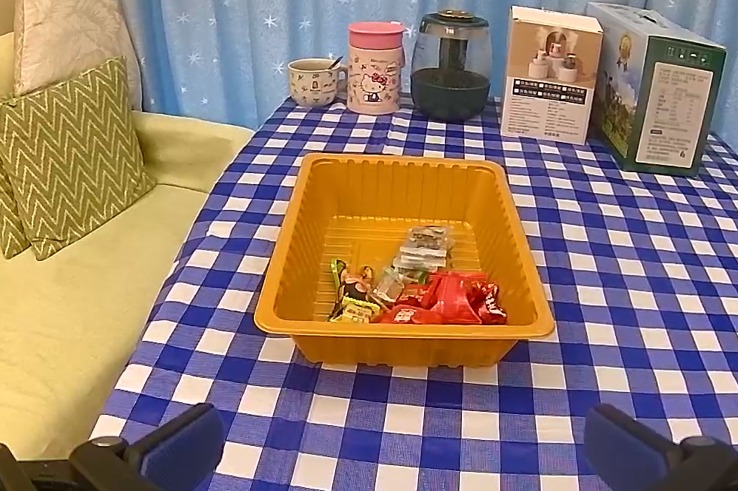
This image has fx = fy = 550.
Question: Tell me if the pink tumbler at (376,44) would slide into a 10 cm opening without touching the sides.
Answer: Yes.

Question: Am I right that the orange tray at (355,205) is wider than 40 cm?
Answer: No.

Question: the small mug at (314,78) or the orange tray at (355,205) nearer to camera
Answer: The orange tray.

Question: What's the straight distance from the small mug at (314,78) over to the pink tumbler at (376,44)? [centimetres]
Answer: 11.3 cm.

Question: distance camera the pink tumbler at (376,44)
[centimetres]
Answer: 79.6 cm.

